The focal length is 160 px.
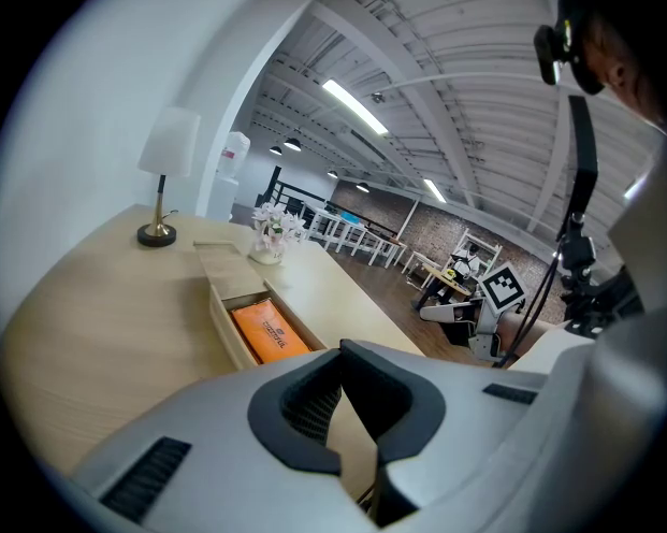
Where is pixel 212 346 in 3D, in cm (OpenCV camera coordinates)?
(-21.4, 14.1, 23.2)

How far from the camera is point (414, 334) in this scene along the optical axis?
201.5cm

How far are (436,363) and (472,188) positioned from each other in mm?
4457

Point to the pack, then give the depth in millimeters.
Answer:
(267, 328), 235 millimeters

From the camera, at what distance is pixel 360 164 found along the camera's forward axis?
4669 mm

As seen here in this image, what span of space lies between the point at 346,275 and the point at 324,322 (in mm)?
369

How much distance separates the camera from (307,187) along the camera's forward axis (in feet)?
17.415

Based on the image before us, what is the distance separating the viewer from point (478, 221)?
349.4 centimetres

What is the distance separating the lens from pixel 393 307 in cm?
248.7

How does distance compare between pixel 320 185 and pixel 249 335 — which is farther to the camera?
pixel 320 185

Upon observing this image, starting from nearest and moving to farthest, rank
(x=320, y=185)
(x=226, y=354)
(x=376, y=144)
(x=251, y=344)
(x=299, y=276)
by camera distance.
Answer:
(x=251, y=344) < (x=226, y=354) < (x=299, y=276) < (x=376, y=144) < (x=320, y=185)

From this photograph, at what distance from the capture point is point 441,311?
25.3cm

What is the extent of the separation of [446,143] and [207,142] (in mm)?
3005

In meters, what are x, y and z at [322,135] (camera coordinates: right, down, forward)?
(-0.327, -3.652, 3.797)

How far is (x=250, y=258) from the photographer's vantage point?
0.535 metres

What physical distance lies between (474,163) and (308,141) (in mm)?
4836

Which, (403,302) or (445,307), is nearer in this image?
(445,307)

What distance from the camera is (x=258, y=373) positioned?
71mm
